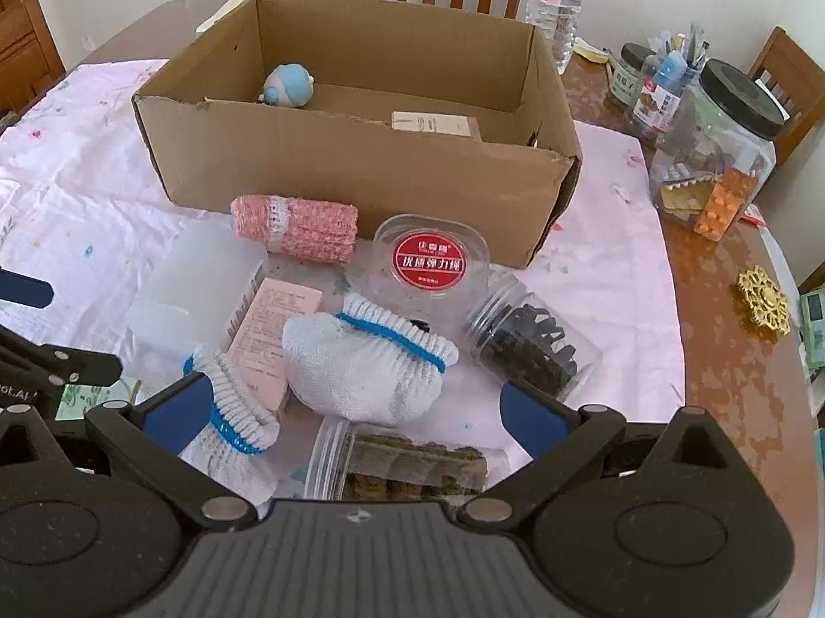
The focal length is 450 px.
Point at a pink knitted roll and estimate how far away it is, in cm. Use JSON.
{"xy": [296, 225], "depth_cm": 26.4}
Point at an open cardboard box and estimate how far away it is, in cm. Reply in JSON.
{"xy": [362, 165], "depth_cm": 26.3}
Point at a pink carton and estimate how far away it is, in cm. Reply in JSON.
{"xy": [272, 333], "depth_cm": 24.7}
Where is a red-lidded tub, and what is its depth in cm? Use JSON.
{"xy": [431, 258], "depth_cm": 26.7}
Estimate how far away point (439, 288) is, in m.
0.254
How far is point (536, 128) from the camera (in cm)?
33.7
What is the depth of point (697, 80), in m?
0.284
